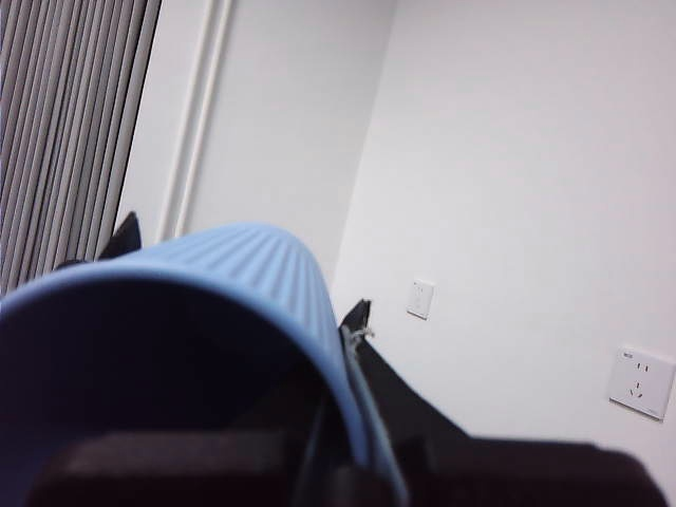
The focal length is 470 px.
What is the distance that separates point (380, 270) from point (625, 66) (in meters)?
0.695

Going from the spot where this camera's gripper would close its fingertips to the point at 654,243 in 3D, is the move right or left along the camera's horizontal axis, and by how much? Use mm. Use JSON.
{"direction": "right", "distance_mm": 498}

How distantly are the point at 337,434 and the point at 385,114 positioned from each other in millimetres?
1278

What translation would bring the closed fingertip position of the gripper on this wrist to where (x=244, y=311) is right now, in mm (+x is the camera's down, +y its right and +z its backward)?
(-2, -40, -55)

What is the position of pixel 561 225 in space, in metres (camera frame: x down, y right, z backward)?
(-0.050, 0.407, -0.906)

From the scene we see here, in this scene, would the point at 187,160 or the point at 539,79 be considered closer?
the point at 539,79

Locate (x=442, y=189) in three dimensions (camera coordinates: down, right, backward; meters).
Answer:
(-0.149, 0.228, -1.133)

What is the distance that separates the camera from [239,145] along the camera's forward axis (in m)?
1.146

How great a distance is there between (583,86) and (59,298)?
1.008 m

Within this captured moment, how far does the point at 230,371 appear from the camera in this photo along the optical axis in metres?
0.178

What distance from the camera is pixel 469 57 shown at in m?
1.118

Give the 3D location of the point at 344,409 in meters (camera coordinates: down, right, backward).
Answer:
(0.029, 0.000, -0.088)

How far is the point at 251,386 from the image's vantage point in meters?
0.176

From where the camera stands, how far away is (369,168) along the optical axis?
4.347ft

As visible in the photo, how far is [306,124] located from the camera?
1.231m

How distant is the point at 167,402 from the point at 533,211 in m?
0.920

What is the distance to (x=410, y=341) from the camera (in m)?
1.173

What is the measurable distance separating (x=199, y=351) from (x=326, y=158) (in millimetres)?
1147

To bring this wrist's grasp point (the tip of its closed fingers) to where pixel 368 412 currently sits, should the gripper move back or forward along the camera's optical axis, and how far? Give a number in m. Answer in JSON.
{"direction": "back", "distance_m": 0.043}

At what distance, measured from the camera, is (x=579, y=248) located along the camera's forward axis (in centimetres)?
87.3

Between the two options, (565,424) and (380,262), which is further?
(380,262)

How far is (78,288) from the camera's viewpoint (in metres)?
0.117

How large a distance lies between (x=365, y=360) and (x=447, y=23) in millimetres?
1245

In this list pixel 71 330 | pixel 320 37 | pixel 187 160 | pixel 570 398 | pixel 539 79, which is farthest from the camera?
pixel 320 37

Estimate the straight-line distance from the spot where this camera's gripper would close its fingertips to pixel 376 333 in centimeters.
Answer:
114.3

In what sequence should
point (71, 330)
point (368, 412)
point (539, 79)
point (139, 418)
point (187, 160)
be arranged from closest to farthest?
point (368, 412)
point (71, 330)
point (139, 418)
point (539, 79)
point (187, 160)

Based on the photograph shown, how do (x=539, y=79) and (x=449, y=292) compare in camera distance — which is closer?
(x=539, y=79)
